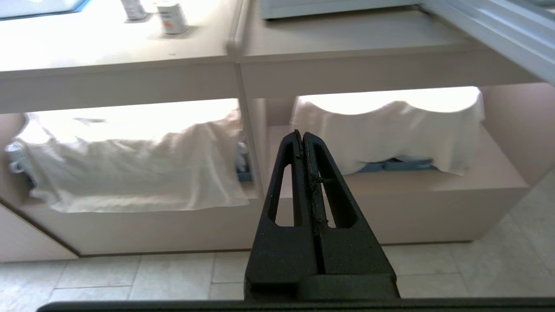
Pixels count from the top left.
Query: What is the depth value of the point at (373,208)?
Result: 37.8 inches
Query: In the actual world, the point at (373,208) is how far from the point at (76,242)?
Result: 45.7 inches
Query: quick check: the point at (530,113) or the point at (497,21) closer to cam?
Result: the point at (497,21)
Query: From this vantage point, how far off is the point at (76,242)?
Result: 44.2 inches
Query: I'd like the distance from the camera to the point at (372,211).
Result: 38.4 inches
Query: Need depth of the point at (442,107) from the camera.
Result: 30.5 inches
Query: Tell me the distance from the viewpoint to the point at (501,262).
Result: 44.0 inches
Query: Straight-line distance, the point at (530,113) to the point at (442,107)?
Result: 13.1 inches
